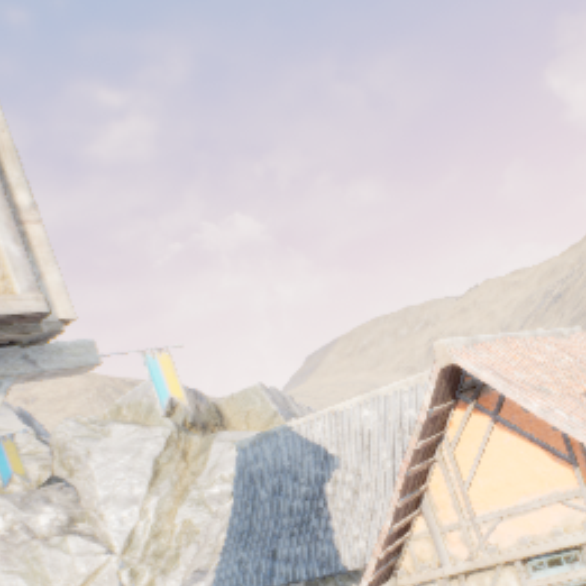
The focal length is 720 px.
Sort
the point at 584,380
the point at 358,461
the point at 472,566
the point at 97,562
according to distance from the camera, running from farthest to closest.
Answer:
the point at 97,562 > the point at 358,461 > the point at 584,380 > the point at 472,566

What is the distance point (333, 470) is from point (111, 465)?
25737 millimetres

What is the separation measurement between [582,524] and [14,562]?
33041mm

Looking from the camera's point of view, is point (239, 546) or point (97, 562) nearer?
point (239, 546)

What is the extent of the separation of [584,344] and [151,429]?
2911 cm

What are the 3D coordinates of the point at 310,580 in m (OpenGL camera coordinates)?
(0.33, -5.49, -13.10)

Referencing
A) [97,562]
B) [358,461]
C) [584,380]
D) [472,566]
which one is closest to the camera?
[472,566]

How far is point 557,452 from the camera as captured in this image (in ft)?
28.4

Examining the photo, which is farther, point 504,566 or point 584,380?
point 584,380

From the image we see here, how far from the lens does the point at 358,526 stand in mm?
13290

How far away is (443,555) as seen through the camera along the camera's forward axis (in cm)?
946

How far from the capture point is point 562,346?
12741 mm

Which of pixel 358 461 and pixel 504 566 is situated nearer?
pixel 504 566

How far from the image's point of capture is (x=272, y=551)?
46.4 ft

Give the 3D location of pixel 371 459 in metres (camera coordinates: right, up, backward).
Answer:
(1.61, -3.39, -14.18)

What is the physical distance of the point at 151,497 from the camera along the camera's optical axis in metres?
36.5

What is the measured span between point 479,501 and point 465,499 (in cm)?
19

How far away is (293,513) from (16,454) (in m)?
7.92

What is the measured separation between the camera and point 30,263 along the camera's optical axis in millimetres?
5006

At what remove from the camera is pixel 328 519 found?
45.7ft

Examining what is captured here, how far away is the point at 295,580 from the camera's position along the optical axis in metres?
13.3

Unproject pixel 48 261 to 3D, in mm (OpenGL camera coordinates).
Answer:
(-1540, 133, -5253)

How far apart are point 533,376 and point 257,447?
876 cm
